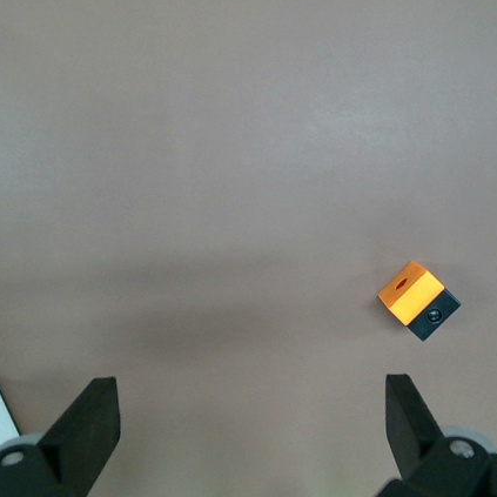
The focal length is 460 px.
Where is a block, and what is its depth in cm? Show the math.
Pixel: (416, 297)
Endpoints: (396, 277), (442, 324)
Size in pixels = √((442 − 396)² + (324 − 277)²) = 66 px
True size ≈ 8.8 cm
Distance from the camera = focal length × true size ÷ size in pixels = 460 × 8.8 ÷ 66 = 61.3 cm
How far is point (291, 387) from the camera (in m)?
0.678
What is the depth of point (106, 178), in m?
0.652
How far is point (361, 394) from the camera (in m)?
0.678
